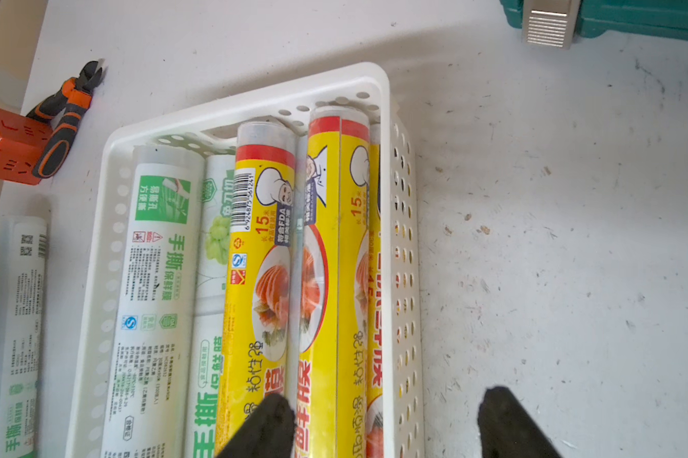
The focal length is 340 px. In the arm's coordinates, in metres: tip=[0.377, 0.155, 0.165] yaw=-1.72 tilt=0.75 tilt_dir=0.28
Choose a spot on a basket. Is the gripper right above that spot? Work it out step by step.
Basket: pixel (199, 128)
Going straight down, the gripper lands at: (460, 345)
Gap right in the image ≈ -0.175 m
Gap up in the image ≈ 0.143 m
Image right, in the arm's axes = (cos(yaw), sin(yaw)) = (cos(-1.72), sin(-1.72)) = (-0.149, -0.989)
Image up, in the arm's axes = (-sin(yaw), cos(yaw)) = (0.989, -0.149)
Move = gap right · image right + gap up · image up = -0.175 · (-0.149, -0.989) + 0.143 · (0.989, -0.149) = (0.168, 0.152) m
New position = tip + move = (0.377, 0.155) + (0.168, 0.152) = (0.545, 0.307) m
Length of the move = √(0.168² + 0.152²) = 0.227 m
Lined up (within 0.02 m)? 0.227 ≥ 0.02, so no
